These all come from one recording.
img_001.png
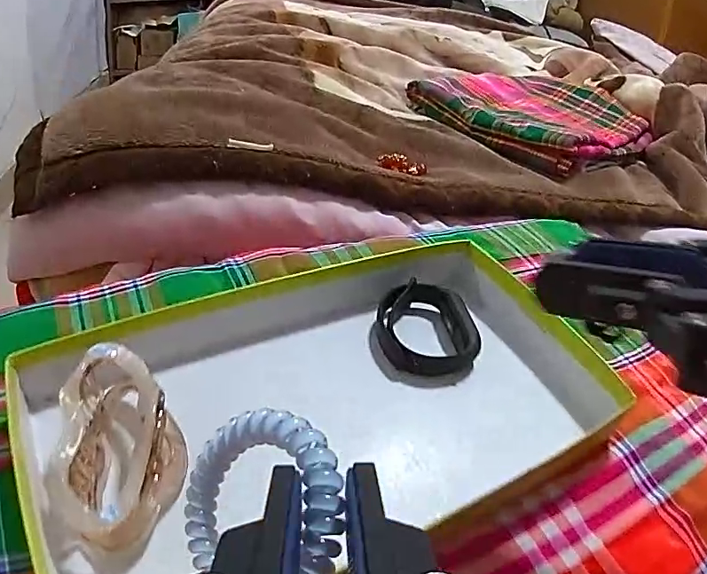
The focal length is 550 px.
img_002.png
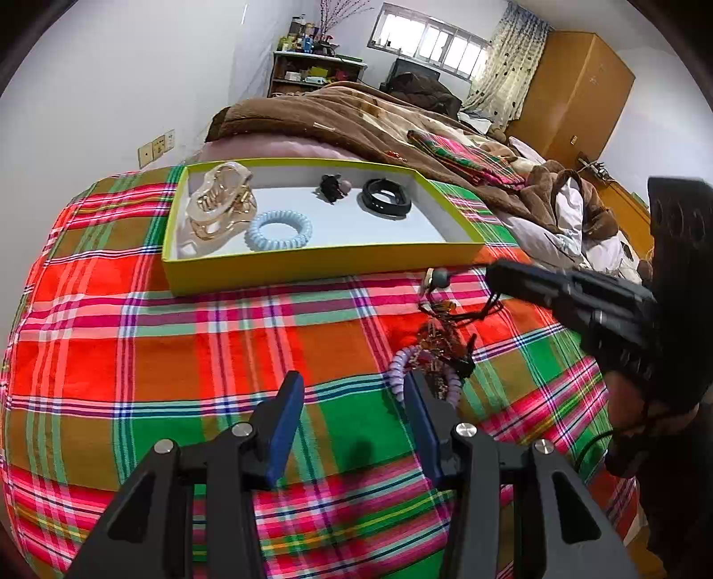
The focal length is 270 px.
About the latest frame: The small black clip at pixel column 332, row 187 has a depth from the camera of 27.0 centimetres.
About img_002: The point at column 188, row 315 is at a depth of 15.2 centimetres.
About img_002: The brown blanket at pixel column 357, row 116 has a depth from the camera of 55.8 centimetres.
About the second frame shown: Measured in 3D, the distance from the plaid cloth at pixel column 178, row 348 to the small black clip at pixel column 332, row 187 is 21.6 centimetres.
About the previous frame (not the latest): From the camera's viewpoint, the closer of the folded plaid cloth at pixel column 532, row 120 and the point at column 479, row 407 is the point at column 479, row 407.
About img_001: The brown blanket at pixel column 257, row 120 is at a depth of 50.9 centimetres.
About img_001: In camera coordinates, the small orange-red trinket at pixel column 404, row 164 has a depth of 56.7 centimetres.
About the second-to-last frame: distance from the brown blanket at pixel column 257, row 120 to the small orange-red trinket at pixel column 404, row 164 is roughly 16.0 centimetres
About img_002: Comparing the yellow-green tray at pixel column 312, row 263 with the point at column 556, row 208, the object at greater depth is the point at column 556, row 208.
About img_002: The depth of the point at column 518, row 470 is 6.0 centimetres.
